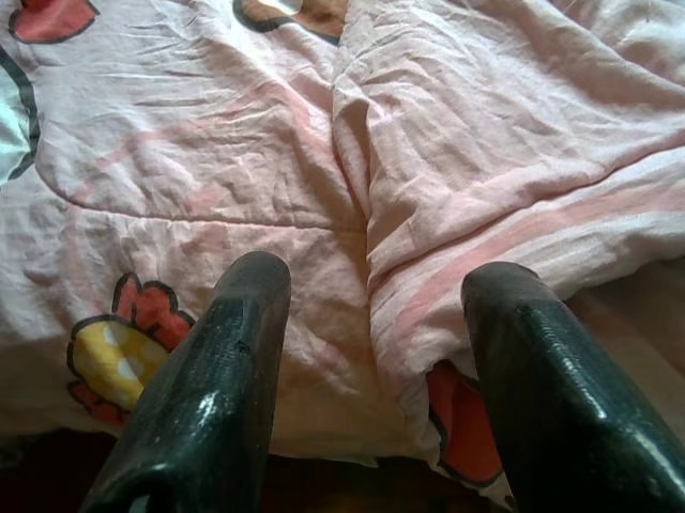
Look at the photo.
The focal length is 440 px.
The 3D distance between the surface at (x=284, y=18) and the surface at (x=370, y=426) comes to 0.29 m.
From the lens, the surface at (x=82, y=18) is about 0.35 m away.
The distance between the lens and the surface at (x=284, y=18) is 0.33 m.
